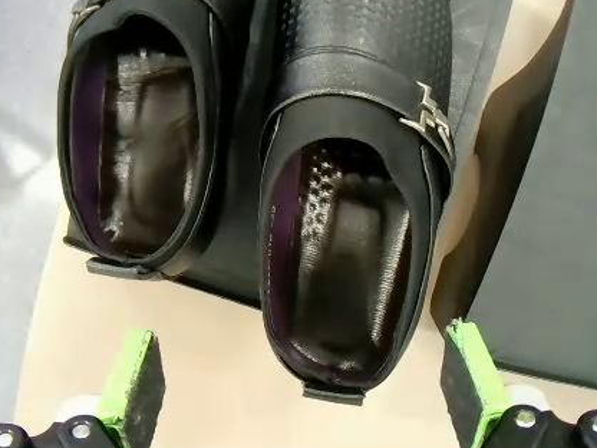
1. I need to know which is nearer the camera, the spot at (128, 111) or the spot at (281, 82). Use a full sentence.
In the depth comparison of the spot at (128, 111) and the spot at (281, 82), the closer one is the spot at (281, 82).
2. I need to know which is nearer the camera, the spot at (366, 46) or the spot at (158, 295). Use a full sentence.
In the depth comparison of the spot at (366, 46) and the spot at (158, 295), the closer one is the spot at (366, 46).
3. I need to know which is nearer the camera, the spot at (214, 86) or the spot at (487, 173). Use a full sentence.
In the depth comparison of the spot at (214, 86) and the spot at (487, 173), the closer one is the spot at (214, 86).
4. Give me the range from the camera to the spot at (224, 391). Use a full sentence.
The camera is separated from the spot at (224, 391) by 14.1 inches.
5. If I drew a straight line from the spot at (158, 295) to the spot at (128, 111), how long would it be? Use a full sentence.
The direct distance between the spot at (158, 295) and the spot at (128, 111) works out to 6.2 inches.
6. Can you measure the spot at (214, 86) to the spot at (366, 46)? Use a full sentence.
distance from the spot at (214, 86) to the spot at (366, 46) is roughly 2.4 inches
